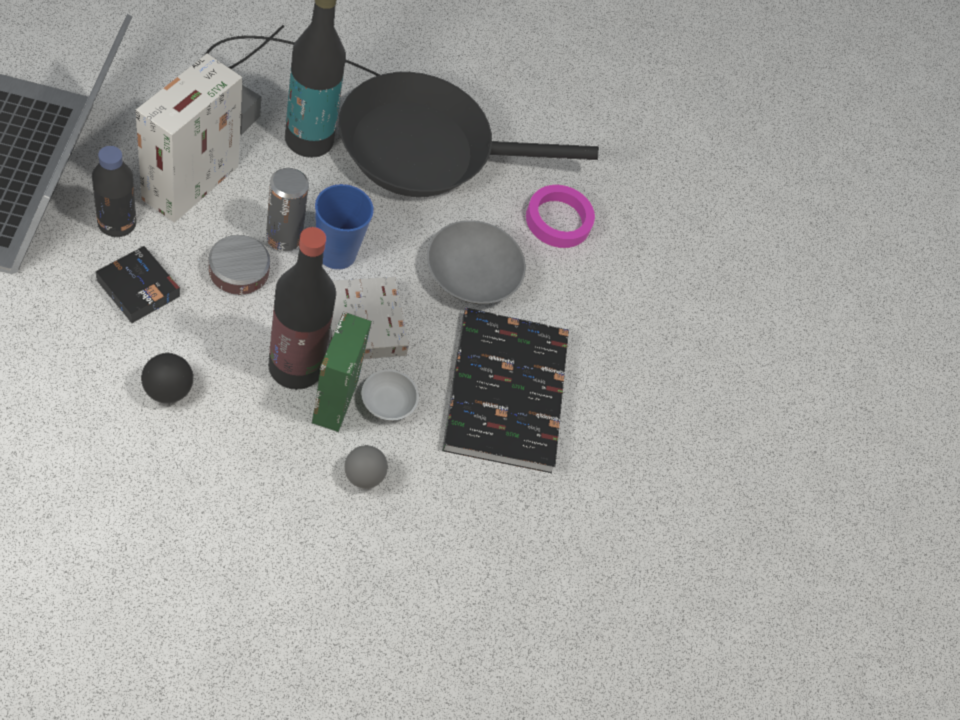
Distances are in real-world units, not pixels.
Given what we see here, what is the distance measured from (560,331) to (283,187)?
0.45m

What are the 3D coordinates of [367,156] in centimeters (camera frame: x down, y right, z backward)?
(-31.5, -17.4, -186.5)

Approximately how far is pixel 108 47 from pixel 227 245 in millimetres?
436

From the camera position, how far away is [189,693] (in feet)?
4.63

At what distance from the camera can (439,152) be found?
1.90 m

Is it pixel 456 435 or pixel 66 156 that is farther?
pixel 456 435

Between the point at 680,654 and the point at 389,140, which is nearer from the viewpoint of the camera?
the point at 680,654

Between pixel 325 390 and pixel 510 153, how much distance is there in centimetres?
55.4

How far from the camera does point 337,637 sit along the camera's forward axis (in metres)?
1.48

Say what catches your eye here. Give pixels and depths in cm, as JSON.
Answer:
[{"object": "can", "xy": [239, 264], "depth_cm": 168.3}, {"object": "ball", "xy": [167, 378], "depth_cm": 154.2}]

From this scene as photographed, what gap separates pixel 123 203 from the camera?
1.65 meters

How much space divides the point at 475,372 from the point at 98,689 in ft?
2.10

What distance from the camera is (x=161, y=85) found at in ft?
6.11

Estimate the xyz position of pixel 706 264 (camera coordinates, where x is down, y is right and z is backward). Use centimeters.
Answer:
(-15.0, 35.7, -189.5)

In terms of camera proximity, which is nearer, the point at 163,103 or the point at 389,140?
the point at 163,103

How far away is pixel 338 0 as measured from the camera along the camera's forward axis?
2.03 m

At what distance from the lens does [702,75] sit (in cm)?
211.0

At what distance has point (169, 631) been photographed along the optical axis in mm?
1443
